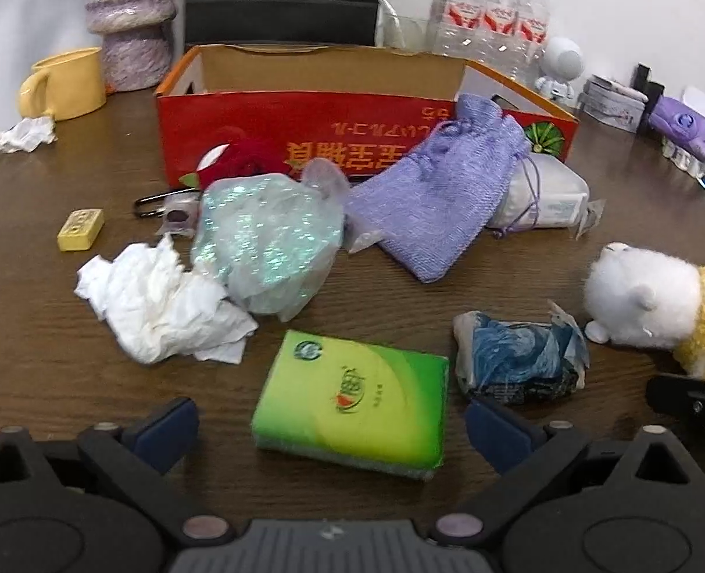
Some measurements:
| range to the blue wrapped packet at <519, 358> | 17.2 centimeters. |
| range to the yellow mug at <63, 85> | 39.2 centimeters. |
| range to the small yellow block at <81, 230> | 22.7 centimeters. |
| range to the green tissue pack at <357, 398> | 14.9 centimeters. |
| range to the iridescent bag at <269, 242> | 17.2 centimeters. |
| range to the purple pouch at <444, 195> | 25.7 centimeters. |
